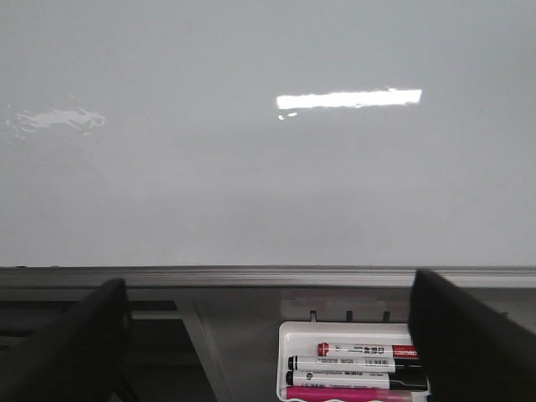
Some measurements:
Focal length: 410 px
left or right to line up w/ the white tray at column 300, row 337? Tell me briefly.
From what I can see, right.
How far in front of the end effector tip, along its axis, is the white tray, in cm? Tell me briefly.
The white tray: 27.5 cm.
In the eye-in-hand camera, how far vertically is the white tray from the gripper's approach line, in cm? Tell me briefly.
A correction of 24.3 cm down.
